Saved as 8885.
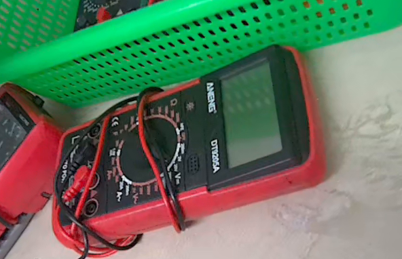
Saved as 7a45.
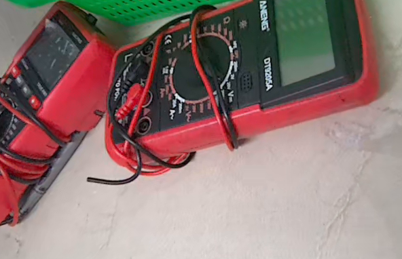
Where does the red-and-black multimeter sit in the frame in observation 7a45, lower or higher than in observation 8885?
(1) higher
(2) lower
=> 1
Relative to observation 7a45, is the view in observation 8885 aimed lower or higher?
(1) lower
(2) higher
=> 2
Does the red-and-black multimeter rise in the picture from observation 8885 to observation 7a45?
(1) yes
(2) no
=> 1
